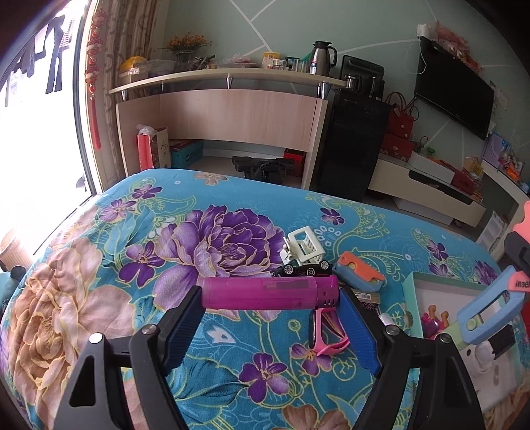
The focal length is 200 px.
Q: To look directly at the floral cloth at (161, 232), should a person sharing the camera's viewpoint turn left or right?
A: left
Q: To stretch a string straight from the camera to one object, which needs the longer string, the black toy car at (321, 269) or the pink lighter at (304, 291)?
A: the black toy car
